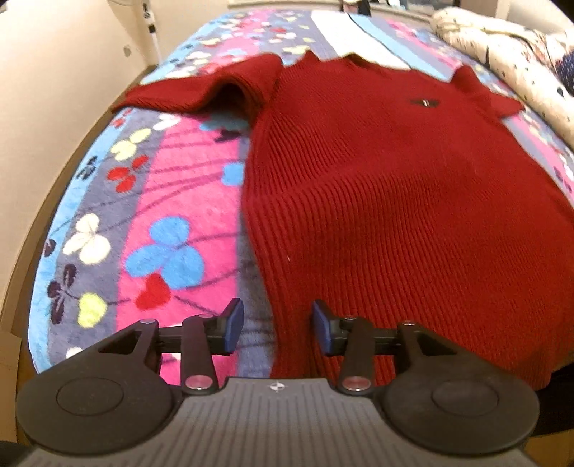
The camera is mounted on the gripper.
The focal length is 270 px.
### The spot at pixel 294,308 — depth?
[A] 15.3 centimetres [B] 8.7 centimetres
[A]

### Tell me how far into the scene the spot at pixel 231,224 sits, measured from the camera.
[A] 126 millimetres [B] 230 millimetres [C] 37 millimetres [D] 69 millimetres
[B]

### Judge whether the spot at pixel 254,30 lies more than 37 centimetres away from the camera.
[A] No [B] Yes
[B]

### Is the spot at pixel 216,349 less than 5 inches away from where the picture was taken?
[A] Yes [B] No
[A]

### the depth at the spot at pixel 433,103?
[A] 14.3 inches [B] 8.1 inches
[A]

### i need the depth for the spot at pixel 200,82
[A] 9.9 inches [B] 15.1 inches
[B]

